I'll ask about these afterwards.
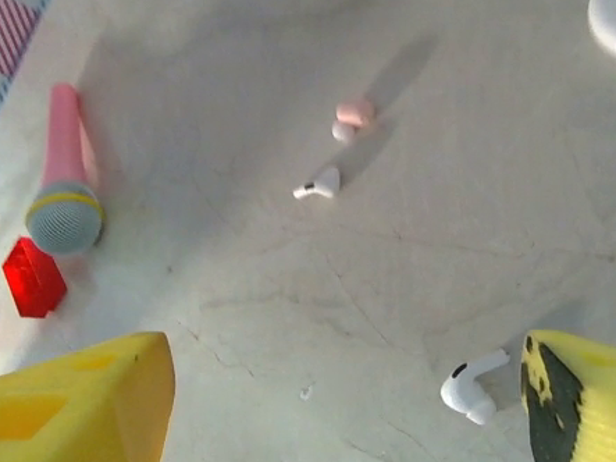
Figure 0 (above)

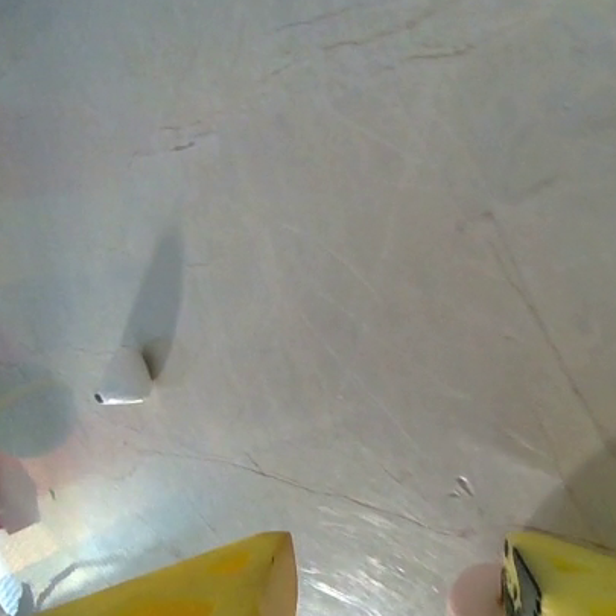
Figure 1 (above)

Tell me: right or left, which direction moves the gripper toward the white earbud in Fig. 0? right
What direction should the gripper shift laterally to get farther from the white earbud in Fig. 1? right
